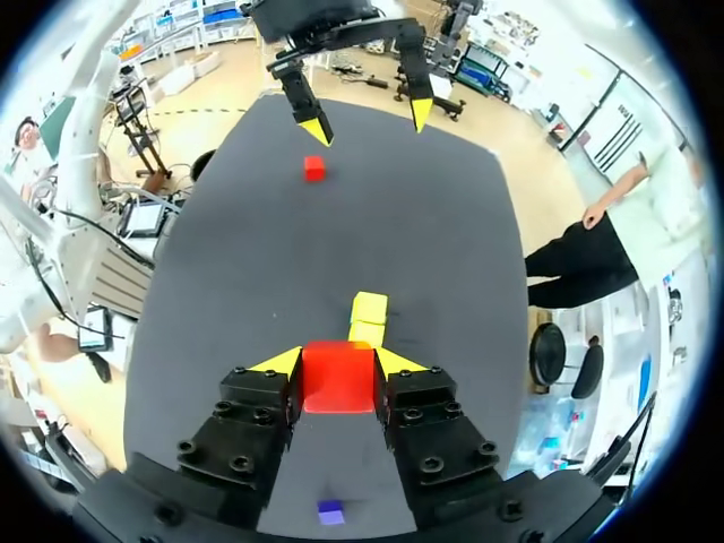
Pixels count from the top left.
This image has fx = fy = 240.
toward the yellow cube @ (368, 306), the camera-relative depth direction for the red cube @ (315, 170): closer
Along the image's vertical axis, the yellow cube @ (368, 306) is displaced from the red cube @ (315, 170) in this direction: down.
